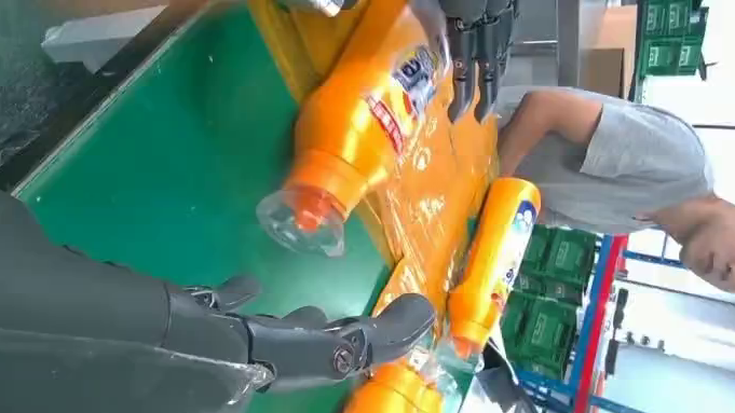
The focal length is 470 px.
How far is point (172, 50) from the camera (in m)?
0.247
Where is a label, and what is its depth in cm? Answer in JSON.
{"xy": [523, 219], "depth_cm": 64.9}
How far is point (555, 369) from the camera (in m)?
2.339
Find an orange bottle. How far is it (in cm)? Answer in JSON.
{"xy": [362, 113], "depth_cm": 29.7}
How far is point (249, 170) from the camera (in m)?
0.306
